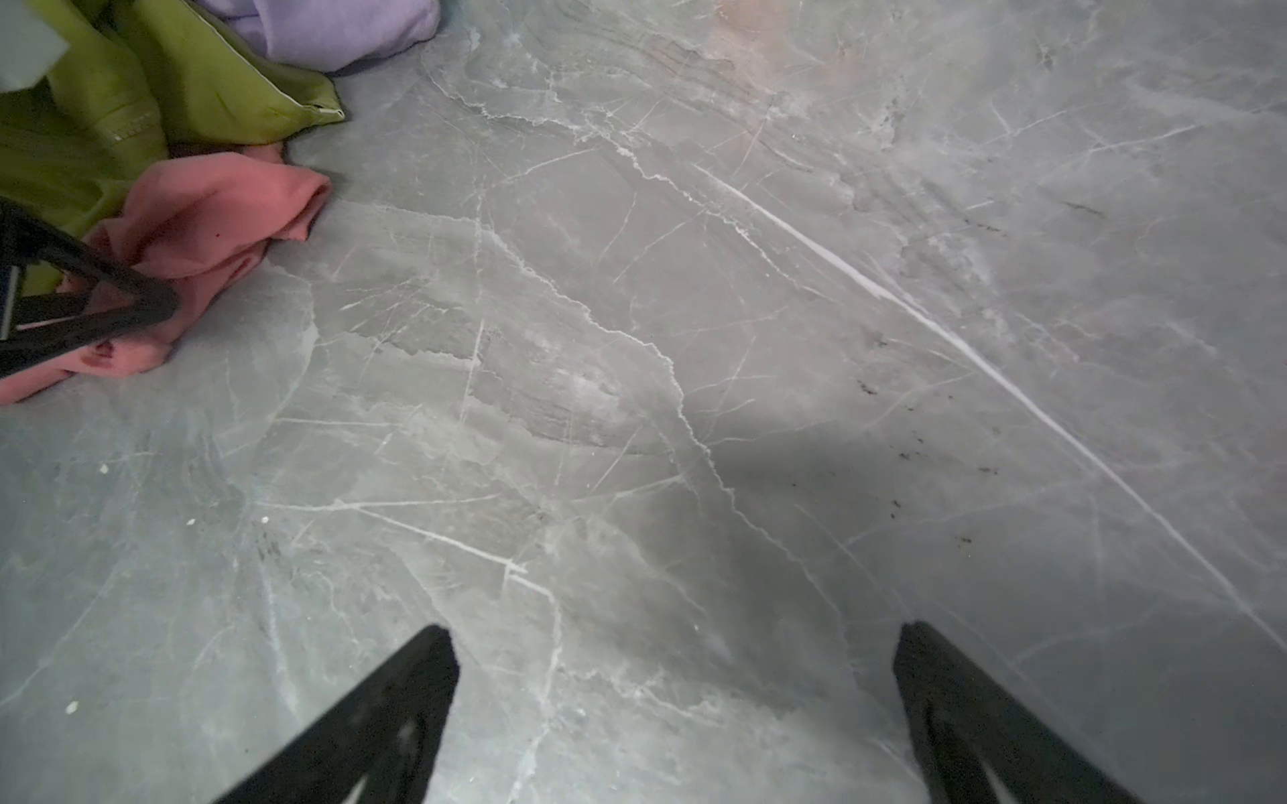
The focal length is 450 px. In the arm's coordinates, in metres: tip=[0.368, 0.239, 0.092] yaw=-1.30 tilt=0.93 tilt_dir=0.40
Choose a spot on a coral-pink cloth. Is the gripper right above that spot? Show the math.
Coral-pink cloth: at (208, 216)
Where the gripper would land: (703, 635)
Gap right in the picture ≈ -0.262 m
Gap up in the picture ≈ 0.192 m
Picture right, in the arm's axes = (cos(yaw), sin(yaw)) = (cos(-1.30), sin(-1.30)) = (0.267, -0.964)
Picture up, in the arm's axes = (-sin(yaw), cos(yaw)) = (0.964, 0.267)
Move = gap right × picture right + gap up × picture up = -0.262 × (0.267, -0.964) + 0.192 × (0.964, 0.267) = (0.115, 0.304) m
Goal = tip + move = (0.368, 0.239) + (0.115, 0.304) = (0.483, 0.543) m
Distance to move = √(0.115² + 0.304²) = 0.325 m
Lined up (within 0.02 m)? 0.325 ≥ 0.02, so no
